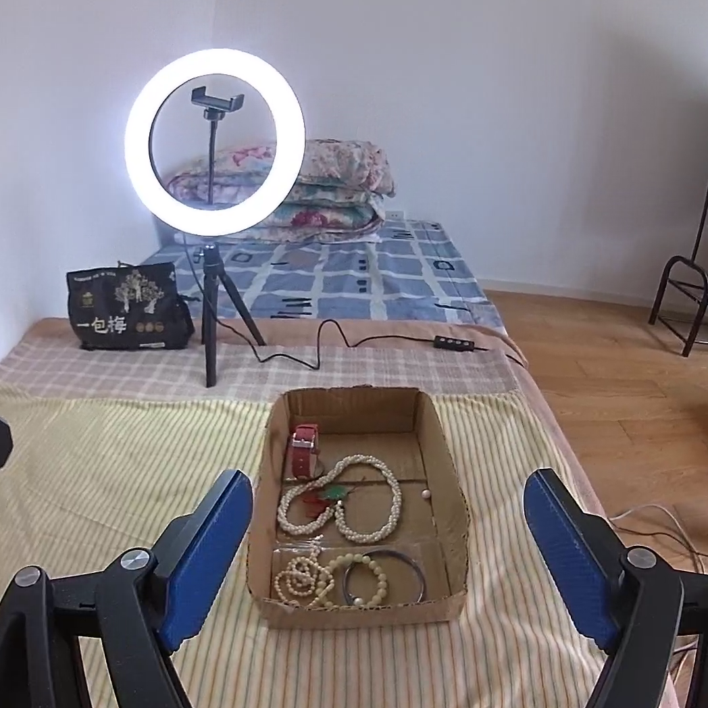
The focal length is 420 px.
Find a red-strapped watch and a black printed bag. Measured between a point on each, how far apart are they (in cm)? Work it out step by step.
Red-strapped watch: pixel (304, 439), depth ≈ 39.1 cm
Black printed bag: pixel (120, 308), depth ≈ 59.5 cm
Gap across the image ≈ 40.7 cm
Depth gap = 59.5 - 39.1 = 20.4 cm
Distance = √(gap across the image² + depth gap²) = √(40.7² + 20.4²) = 45.5 cm
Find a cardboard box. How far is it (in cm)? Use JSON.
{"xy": [390, 424], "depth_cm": 48.5}
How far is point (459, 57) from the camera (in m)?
1.331
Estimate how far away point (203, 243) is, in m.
1.226
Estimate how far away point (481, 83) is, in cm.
139.2
